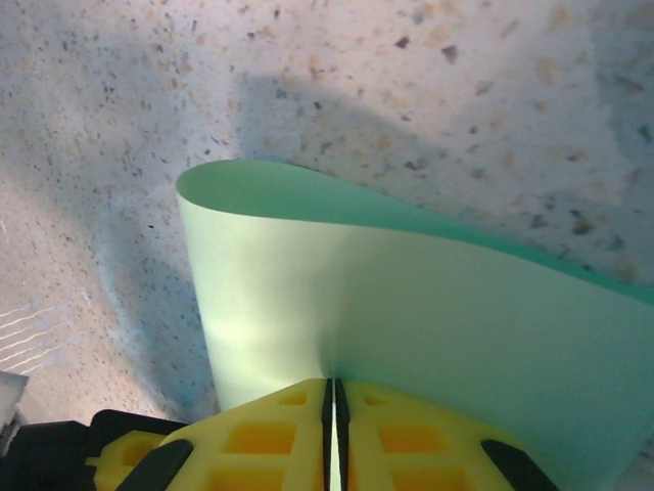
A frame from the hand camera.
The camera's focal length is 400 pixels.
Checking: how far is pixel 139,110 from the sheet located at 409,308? Around 101 millimeters.
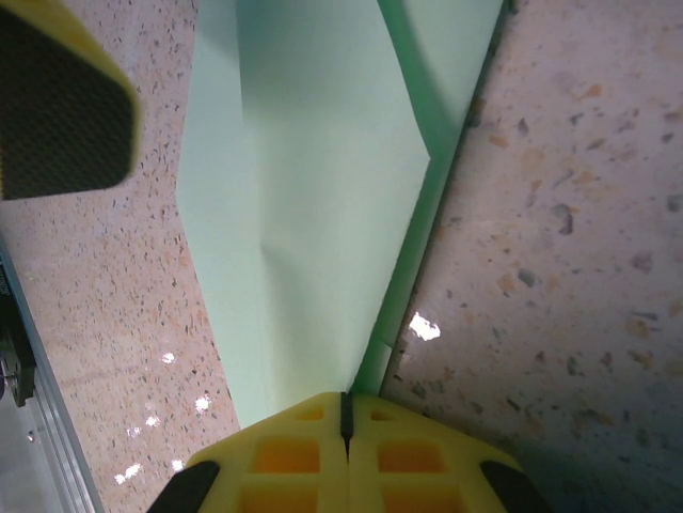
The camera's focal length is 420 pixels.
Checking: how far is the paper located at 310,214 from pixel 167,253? Around 81 millimeters.
